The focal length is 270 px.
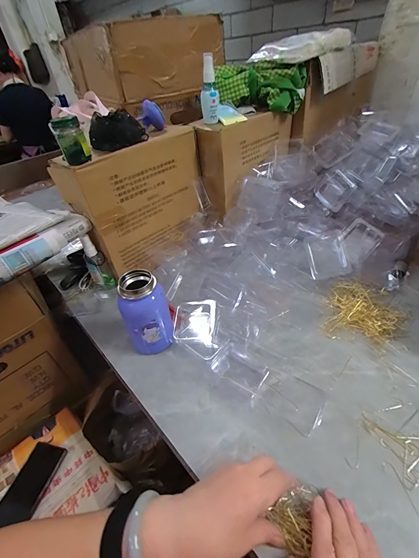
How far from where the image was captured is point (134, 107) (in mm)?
707

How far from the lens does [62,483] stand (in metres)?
0.572

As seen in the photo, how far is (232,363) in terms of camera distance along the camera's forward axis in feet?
1.444

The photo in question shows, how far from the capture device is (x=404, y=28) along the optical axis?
29.40 inches

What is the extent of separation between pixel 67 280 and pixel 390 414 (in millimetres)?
681

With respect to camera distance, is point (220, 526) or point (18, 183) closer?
point (220, 526)

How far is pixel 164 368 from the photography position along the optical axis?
0.453m

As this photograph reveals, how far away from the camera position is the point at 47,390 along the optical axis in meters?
0.677

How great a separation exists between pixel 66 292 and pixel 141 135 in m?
0.385

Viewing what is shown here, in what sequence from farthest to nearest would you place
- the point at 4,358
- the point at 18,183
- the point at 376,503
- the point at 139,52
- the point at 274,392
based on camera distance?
the point at 18,183 → the point at 139,52 → the point at 4,358 → the point at 274,392 → the point at 376,503

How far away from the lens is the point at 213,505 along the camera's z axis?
24.6 cm

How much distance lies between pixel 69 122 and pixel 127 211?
17.7 cm

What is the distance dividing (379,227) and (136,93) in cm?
68.5

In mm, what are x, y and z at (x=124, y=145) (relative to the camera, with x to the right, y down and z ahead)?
(-163, -255, 520)

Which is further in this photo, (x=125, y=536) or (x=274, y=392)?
(x=274, y=392)

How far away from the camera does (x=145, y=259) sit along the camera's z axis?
2.090 ft

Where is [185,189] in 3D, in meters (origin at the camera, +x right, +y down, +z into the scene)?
(-0.057, -0.212, 0.639)

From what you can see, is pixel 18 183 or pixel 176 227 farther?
pixel 18 183

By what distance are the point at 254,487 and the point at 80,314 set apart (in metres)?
0.464

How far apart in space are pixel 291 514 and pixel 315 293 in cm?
36.5

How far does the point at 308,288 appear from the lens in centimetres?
56.4

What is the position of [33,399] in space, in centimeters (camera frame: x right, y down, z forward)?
(-43.0, 29.6, 66.4)

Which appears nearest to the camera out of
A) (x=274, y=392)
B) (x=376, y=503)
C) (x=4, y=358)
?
(x=376, y=503)
